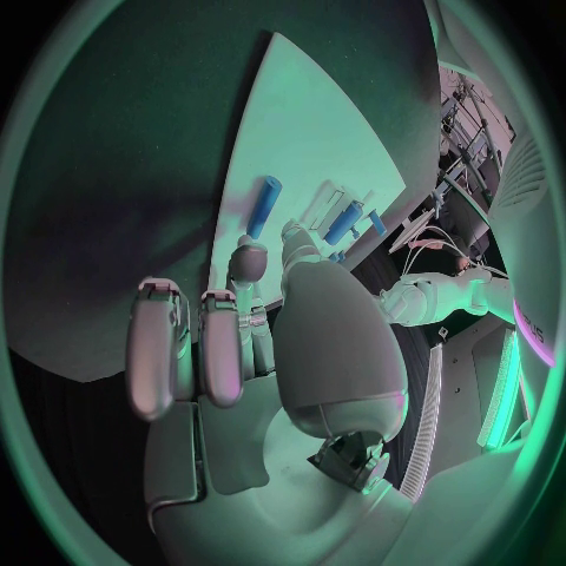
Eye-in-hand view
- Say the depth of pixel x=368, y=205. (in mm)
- That's 236 millimeters.
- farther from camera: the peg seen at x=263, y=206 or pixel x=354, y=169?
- Pixel x=354, y=169 is the farther one.
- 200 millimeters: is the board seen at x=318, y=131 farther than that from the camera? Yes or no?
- no
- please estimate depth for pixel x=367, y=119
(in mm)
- The depth is 109 millimeters.
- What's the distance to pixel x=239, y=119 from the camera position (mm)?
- I'd say 77 millimeters.
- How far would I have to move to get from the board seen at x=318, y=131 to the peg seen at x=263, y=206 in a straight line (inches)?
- Best guess: 2.7 inches.
